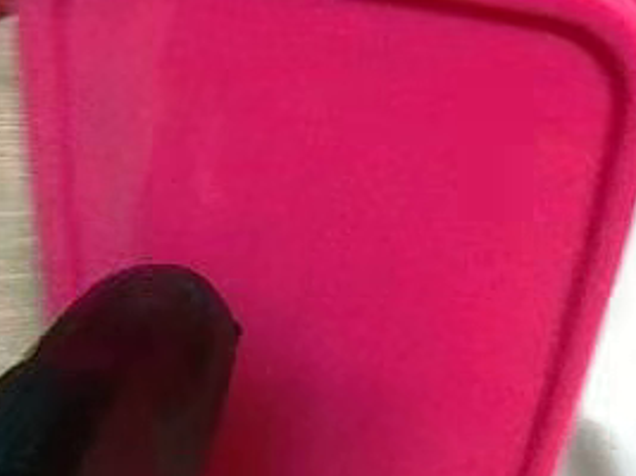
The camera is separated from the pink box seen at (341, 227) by 10.5 cm.
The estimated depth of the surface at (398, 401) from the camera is 11.7 cm.
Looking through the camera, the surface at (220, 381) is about 10.1 cm away.
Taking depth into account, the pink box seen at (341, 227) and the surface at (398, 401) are 2.5 cm apart.
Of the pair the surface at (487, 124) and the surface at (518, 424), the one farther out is the surface at (518, 424).
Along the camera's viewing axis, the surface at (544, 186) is 10.0 cm out.
